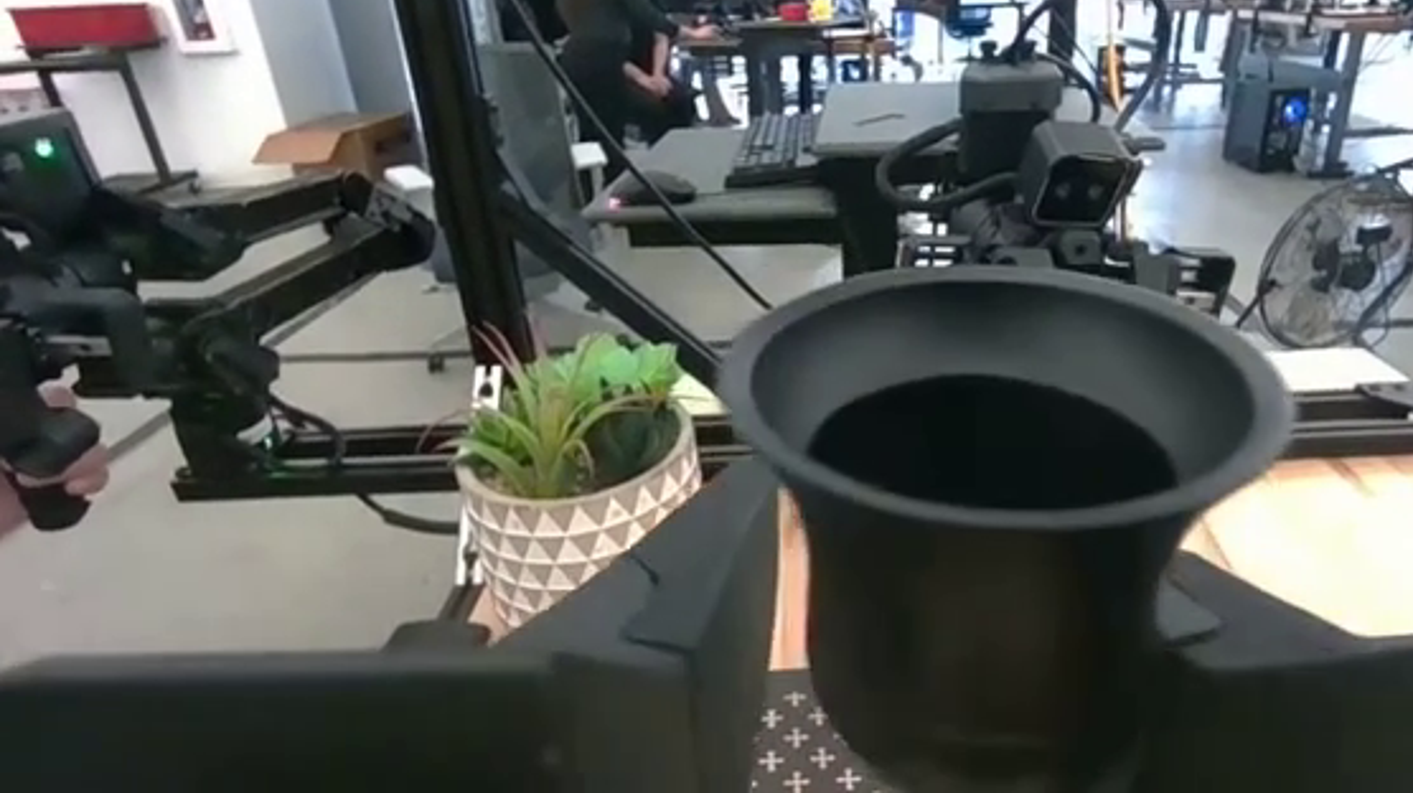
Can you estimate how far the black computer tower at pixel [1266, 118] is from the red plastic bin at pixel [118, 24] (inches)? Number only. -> 256.9
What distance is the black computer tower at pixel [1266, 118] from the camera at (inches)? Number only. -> 177.7
